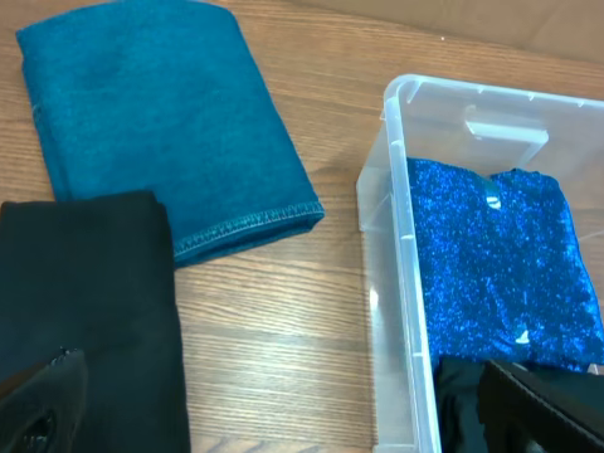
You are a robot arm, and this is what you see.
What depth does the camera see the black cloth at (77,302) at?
around 0.29 meters
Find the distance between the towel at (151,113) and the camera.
around 0.38 meters
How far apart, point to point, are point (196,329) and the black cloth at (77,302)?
around 0.11 meters
